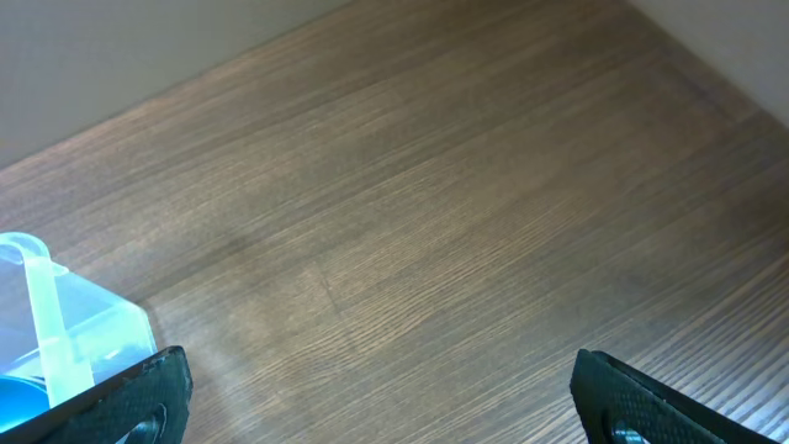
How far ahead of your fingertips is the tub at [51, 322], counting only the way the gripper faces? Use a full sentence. For the fingertips to be even with the tub at [51, 322], the arm must advance 11.4 cm.
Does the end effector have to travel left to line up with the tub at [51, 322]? Yep.
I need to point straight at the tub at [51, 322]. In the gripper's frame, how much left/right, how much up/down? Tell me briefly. The gripper should go 20.1 cm left and 8.0 cm down.
